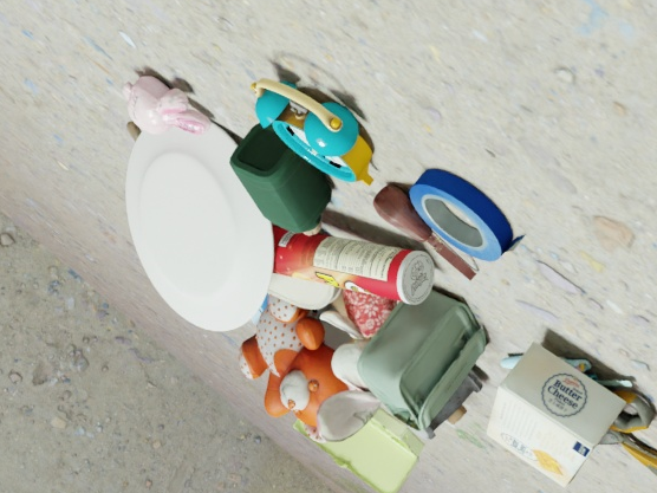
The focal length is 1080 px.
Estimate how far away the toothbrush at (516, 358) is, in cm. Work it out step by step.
Edges: (499, 361), (592, 365)
Real span across the view: about 9.2 cm
Span in the image = sqrt((592 - 499)^2 + (365 - 361)^2) = 93 px
Distance from the camera = focal length * real span / span in the image = 1080 * 9.2 / 93 = 106.8 cm
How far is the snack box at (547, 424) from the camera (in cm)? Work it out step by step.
Edges: (502, 379), (598, 444)
Real span across the view: about 11.5 cm
Span in the image = sqrt((598 - 502)^2 + (444 - 379)^2) = 116 px
Distance from the camera = focal length * real span / span in the image = 1080 * 11.5 / 116 = 107.1 cm
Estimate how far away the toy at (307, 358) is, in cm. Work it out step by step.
Edges: (246, 338), (347, 391)
Real span across the view: about 13.6 cm
Span in the image = sqrt((347 - 246)^2 + (391 - 338)^2) = 114 px
Distance from the camera = focal length * real span / span in the image = 1080 * 13.6 / 114 = 128.8 cm
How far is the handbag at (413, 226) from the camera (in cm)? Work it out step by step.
Edges: (389, 183), (470, 279)
Real span across the view: about 11.2 cm
Span in the image = sqrt((470 - 389)^2 + (279 - 183)^2) = 126 px
Distance from the camera = focal length * real span / span in the image = 1080 * 11.2 / 126 = 96.0 cm
